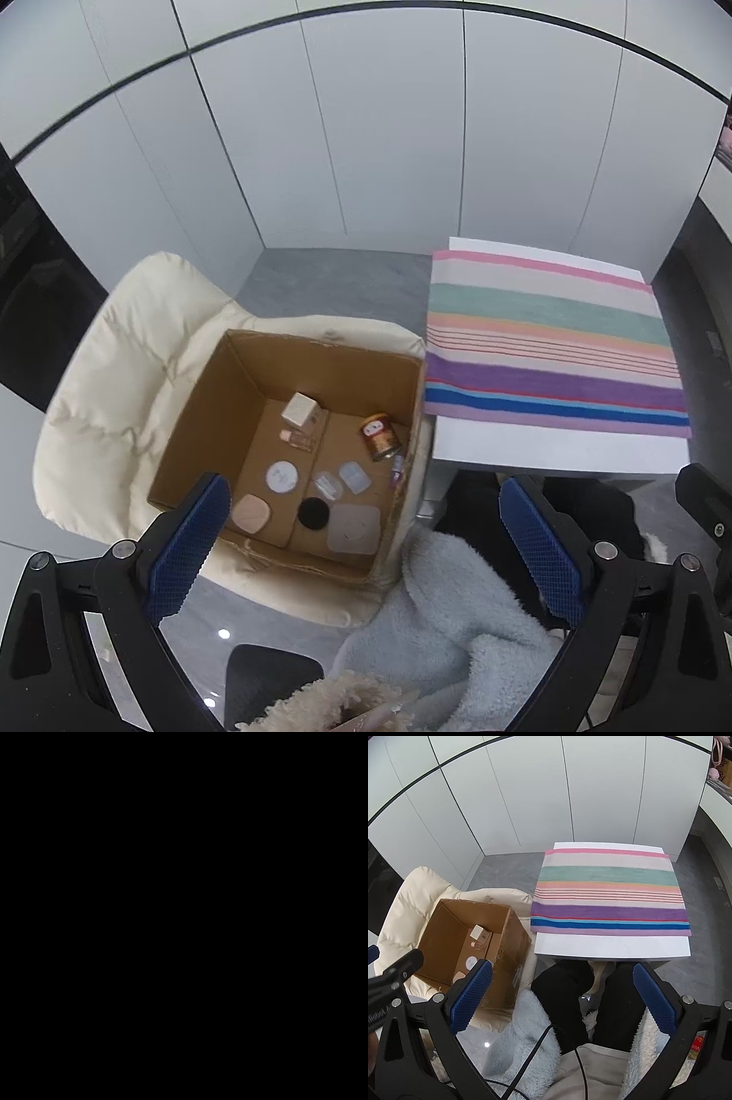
> I'd like the distance from the camera to the white table at [611, 947].
A: 51 centimetres B: 19 centimetres C: 31 centimetres
A
> Report the depth value at the striped cloth at [608, 896].
A: 60 centimetres B: 221 centimetres C: 115 centimetres D: 425 centimetres
A
> Judging from the image, how far is the striped cloth at [608, 896] from point [426, 842]?
A: 173 centimetres B: 117 centimetres
B
> Which lies at the greater depth: point [684, 865] or point [504, 774]?
A: point [504, 774] B: point [684, 865]
B
